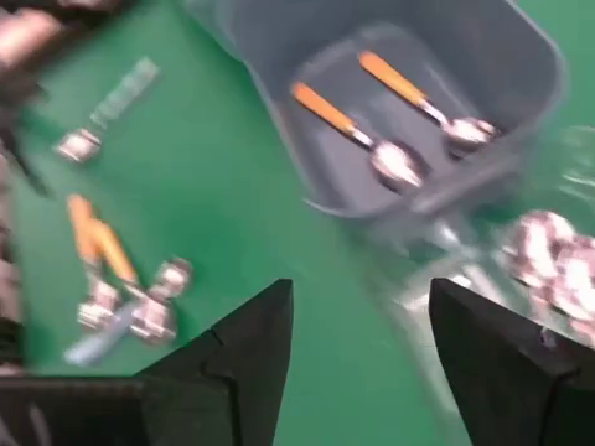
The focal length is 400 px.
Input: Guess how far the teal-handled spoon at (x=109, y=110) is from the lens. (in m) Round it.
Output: 0.56
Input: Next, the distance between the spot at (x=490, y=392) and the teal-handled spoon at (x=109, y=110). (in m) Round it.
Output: 0.59
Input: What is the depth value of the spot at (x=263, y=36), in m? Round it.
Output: 0.40
